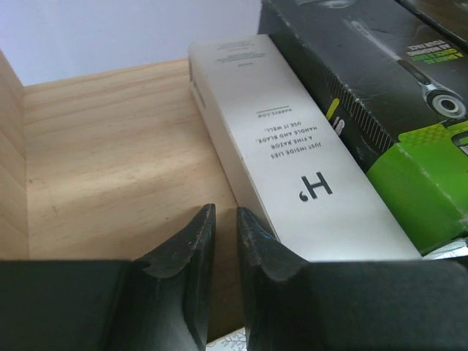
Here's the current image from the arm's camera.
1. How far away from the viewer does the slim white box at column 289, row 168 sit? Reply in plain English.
Its depth is about 136mm.
